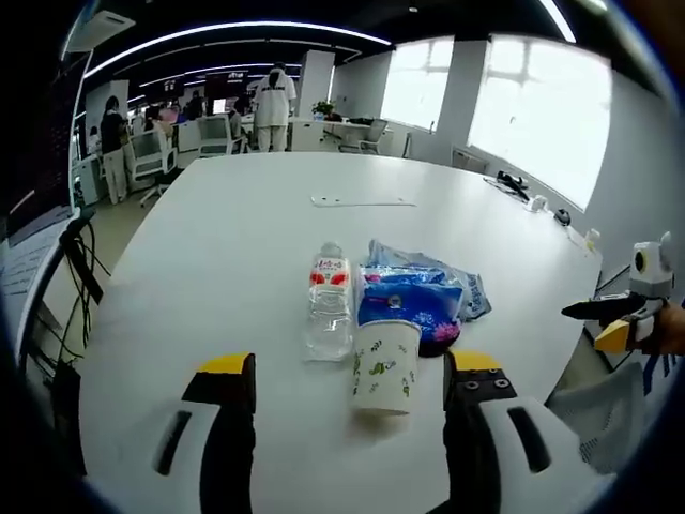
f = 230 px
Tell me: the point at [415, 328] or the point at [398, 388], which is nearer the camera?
the point at [398, 388]
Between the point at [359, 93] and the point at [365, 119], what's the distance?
247 centimetres
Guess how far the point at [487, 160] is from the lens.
225 centimetres
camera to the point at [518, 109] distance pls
164 centimetres
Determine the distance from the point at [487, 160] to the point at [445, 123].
98 centimetres
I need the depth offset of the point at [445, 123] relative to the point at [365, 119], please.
-44 centimetres
